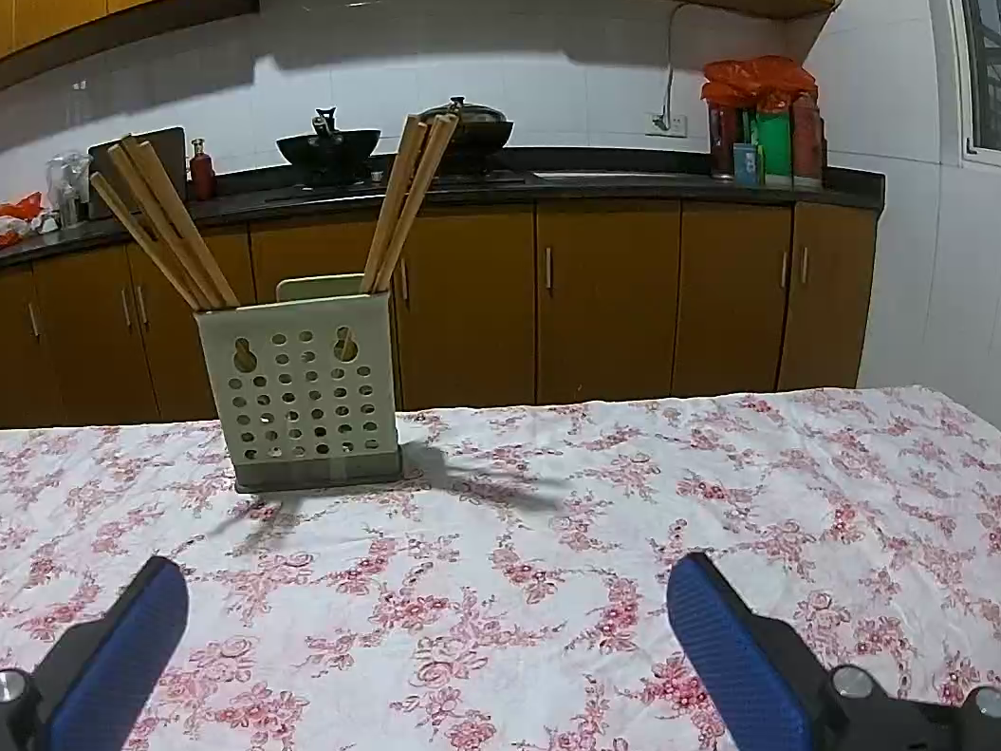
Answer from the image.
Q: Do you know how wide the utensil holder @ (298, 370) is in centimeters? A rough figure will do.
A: around 13 cm
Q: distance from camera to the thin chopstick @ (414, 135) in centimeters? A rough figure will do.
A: around 31 cm
